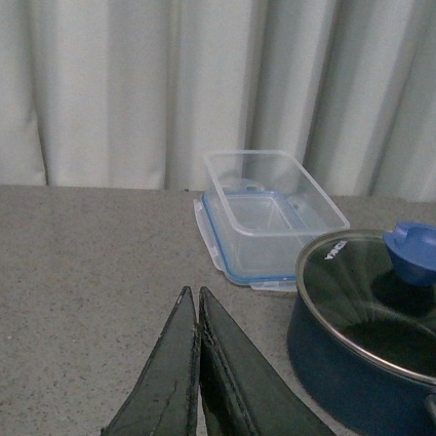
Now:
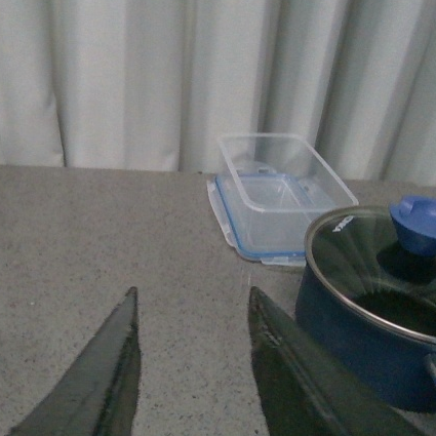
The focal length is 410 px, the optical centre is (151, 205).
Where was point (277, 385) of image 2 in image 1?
on the gripper
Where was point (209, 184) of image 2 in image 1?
[196, 203]
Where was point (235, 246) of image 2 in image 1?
[223, 270]
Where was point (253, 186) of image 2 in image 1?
[241, 204]
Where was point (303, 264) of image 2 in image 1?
[293, 289]
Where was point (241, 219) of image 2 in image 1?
[229, 241]
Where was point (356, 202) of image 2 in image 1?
[347, 224]
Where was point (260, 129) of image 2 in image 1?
[247, 145]
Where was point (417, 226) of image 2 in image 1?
[412, 256]
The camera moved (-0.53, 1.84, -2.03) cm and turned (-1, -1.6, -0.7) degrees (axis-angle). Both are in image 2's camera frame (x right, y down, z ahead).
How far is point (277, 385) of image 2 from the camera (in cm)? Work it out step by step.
Match in image 1: it moves with the camera, so can't triangulate
Depth ≈ 8.0 cm
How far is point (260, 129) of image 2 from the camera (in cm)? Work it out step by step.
Match in image 1: (247, 145)
Lens distortion: small
Corrected for the turn = (247, 145) rotated by (1, 1.6, 0.7) degrees = (260, 138)
Disparity in y = 138 − 129 = 9 px, too small to triangulate
Depth ≈ 67.5 cm
